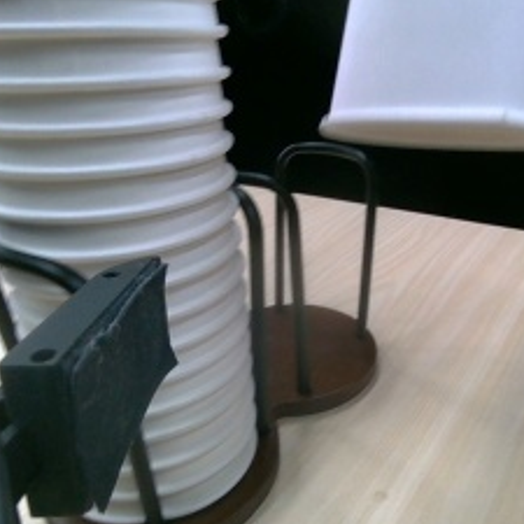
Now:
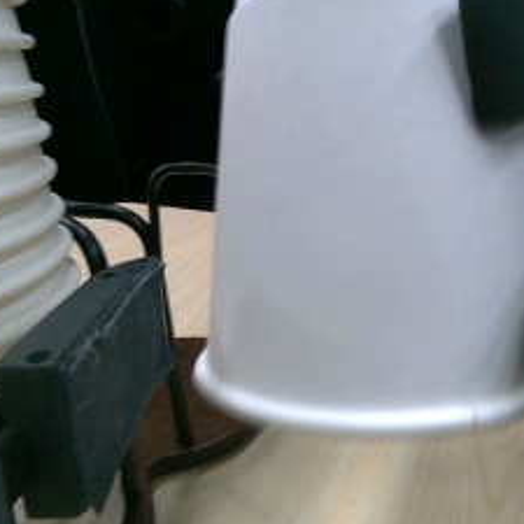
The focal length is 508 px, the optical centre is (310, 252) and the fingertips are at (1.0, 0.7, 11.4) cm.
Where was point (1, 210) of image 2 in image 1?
[201, 168]
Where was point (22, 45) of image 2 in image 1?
[218, 34]
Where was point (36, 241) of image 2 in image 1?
[219, 196]
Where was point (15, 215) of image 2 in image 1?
[208, 173]
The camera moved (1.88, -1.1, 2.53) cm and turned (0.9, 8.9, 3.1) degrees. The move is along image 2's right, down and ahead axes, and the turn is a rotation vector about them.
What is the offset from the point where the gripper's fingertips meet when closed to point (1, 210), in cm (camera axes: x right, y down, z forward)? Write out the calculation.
Same point in image 1: (201, 168)
Lens distortion: small
With the camera's turn undone = (201, 168) rotated by (-0.9, -8.9, -3.1) degrees = (111, 181)
Disparity in x = 111 - 1 = 110 px
Pixels from centre = 111 - 310 = -199 px
Depth = (focal length * move right - pixels from centre * move ahead) / disparity = (508 * 1.88 - (-199) * 2.53) / 110 = (955.04 - (-503.47)) / 110 = 1458.51 / 110 = 13.3 cm
Right of the camera = (x - centre x) * depth / focal length = (1 - 310) * 13.3 / 508 = -8.1 cm
Down from the camera = (y - centre y) * depth / focal length = (210 - 252) * 13.3 / 508 = -1.1 cm
From the fingertips = (right, down, depth) - fingertips = (-8.1, -1.1, 13.3) - (1.0, 0.7, 11.4) = (-9.1, -1.8, 1.9) cm
Between the fingers? no
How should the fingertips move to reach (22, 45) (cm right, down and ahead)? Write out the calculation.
Same point in image 1: (218, 34)
Lens distortion: small
With the camera's turn undone = (218, 34) rotated by (-0.9, -8.9, -3.1) degrees = (122, 42)
Disparity in x = 122 - 22 = 100 px
Pixels from centre = 122 - 310 = -188 px
Depth = (focal length * move right - pixels from centre * move ahead) / disparity = (508 * 1.88 - (-188) * 2.53) / 100 = (955.04 - (-475.64)) / 100 = 1430.68 / 100 = 14.3 cm
Right of the camera = (x - centre x) * depth / focal length = (22 - 310) * 14.3 / 508 = -8.1 cm
Down from the camera = (y - centre y) * depth / focal length = (45 - 252) * 14.3 / 508 = -5.8 cm
From the fingertips = (right, down, depth) - fingertips = (-8.1, -5.8, 14.3) - (1.0, 0.7, 11.4) = (-9.1, -6.5, 2.9) cm
Between the fingers? no
